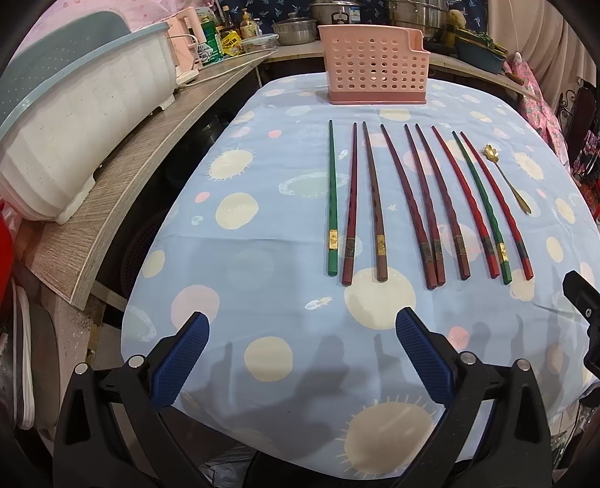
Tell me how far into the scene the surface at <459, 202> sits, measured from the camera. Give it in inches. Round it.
That's 8 in.

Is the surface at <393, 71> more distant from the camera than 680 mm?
Nope

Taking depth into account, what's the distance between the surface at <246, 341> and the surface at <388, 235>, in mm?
~143 mm

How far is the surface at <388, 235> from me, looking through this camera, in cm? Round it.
Close to 19 cm.

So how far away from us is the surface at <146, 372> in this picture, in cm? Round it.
The camera is 6 cm from the surface at <146, 372>.

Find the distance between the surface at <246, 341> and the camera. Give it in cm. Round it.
16 cm from the camera.

